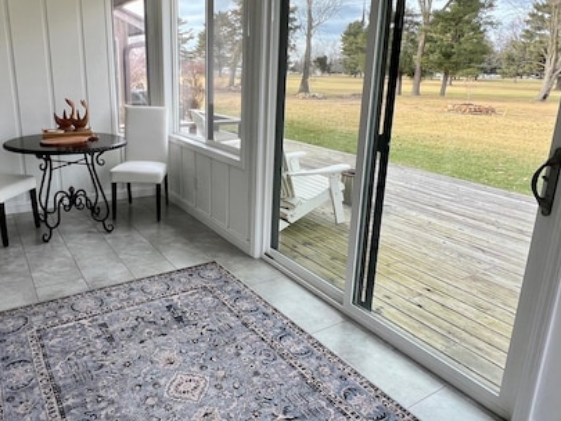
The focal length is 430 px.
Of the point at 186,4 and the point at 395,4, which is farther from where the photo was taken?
the point at 186,4

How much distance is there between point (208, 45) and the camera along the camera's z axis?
3542 millimetres

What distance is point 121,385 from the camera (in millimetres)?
1909

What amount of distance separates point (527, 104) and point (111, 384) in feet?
6.90

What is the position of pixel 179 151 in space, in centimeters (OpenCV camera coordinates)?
(-101, -59, 411)

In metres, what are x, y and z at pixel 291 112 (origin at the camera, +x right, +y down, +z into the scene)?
(0.06, -0.67, 2.87)

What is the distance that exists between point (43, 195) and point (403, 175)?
11.1 feet

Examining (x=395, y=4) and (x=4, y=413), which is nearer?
(x=4, y=413)

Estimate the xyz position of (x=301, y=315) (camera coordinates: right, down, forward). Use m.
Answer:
(0.10, 0.59, 2.55)

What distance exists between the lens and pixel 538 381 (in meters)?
1.75

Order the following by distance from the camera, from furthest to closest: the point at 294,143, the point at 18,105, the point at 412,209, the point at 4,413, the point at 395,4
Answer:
the point at 18,105
the point at 294,143
the point at 412,209
the point at 395,4
the point at 4,413

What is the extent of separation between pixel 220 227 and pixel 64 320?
154 centimetres

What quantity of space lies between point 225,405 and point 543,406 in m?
1.20

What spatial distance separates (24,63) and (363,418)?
3.81 meters

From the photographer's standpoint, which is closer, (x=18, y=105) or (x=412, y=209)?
(x=412, y=209)

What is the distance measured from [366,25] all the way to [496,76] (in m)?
0.69

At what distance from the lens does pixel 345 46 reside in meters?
2.40

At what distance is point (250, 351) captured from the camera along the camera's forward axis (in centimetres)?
220

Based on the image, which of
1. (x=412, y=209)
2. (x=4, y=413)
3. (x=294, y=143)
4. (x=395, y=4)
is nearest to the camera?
(x=4, y=413)

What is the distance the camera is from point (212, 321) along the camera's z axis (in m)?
2.42

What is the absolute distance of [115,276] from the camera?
112 inches

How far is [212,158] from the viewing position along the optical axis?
3562 mm

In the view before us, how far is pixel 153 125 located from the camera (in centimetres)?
398
